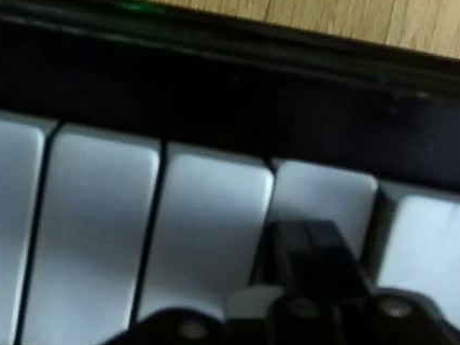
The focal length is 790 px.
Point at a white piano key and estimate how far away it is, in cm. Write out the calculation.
Position in the image: (323, 194)
Opposite edges: (272, 195), (371, 217)
Apparent size = √((371 − 272)² + (217 − 195)²) = 101 px
Real size ≈ 2.1 cm
Distance = focal length × real size ÷ apparent size = 790 × 2.1 ÷ 101 = 16.4 cm
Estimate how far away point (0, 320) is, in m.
0.17
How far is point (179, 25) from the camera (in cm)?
18.3
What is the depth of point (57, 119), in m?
0.17
